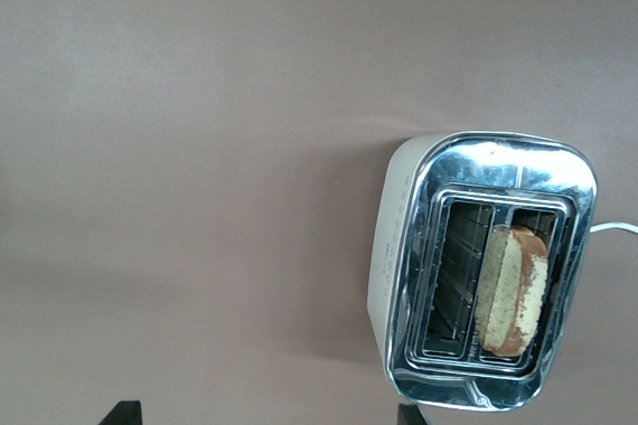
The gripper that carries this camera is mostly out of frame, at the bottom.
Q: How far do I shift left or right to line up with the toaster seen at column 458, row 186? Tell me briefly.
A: 13.8 centimetres to the right, approximately.
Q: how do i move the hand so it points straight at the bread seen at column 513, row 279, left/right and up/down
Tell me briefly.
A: Shift 17.6 centimetres to the right and 2.2 centimetres up.
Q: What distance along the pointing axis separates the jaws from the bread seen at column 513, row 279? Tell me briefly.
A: Close to 17.3 centimetres.
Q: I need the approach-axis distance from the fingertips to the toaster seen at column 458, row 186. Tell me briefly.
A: 19.7 centimetres along the approach axis.
